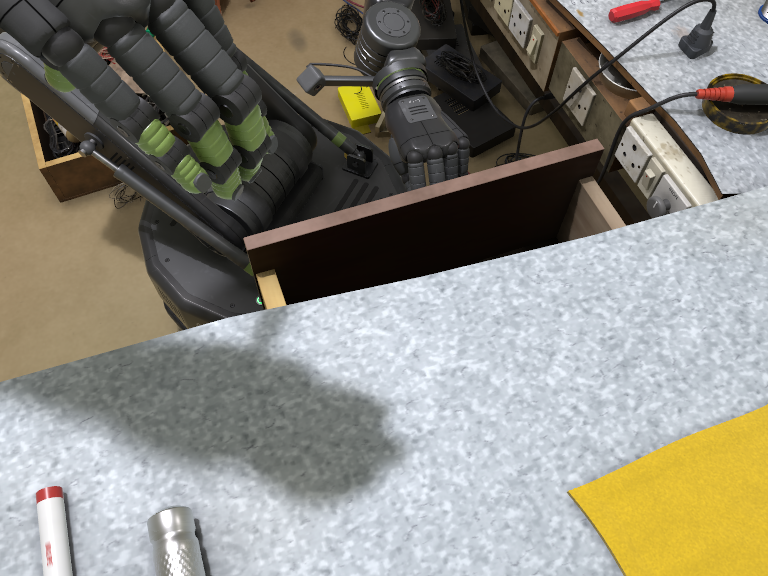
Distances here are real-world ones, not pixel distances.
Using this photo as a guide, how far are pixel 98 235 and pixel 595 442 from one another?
1343 millimetres

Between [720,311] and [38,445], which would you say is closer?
[38,445]

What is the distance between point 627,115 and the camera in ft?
2.505

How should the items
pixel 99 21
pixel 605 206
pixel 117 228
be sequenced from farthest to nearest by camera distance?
pixel 117 228, pixel 605 206, pixel 99 21

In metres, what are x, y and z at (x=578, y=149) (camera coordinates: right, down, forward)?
(0.205, -0.146, 0.707)

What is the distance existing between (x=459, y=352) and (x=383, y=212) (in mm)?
183

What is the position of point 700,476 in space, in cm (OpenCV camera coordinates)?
(23.1, 13.8, 49.1)

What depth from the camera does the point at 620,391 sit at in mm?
529

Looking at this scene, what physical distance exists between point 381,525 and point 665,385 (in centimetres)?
24.9

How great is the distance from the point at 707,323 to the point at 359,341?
0.291 m

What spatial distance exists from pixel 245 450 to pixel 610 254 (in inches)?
13.91

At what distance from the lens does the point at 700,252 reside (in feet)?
1.967

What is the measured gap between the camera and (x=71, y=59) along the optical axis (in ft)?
0.811

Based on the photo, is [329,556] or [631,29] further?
[631,29]

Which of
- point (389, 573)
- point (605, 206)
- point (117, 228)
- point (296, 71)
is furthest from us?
point (296, 71)

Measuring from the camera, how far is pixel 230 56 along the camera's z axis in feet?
0.987

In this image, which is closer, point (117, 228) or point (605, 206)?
point (605, 206)

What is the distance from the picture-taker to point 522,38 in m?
0.903

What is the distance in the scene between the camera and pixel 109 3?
24.6cm

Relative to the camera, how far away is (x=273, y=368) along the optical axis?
53.5cm

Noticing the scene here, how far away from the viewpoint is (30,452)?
1.631ft

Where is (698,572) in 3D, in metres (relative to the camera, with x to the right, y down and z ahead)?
(0.214, 0.193, 0.456)

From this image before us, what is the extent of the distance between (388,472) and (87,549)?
8.44 inches
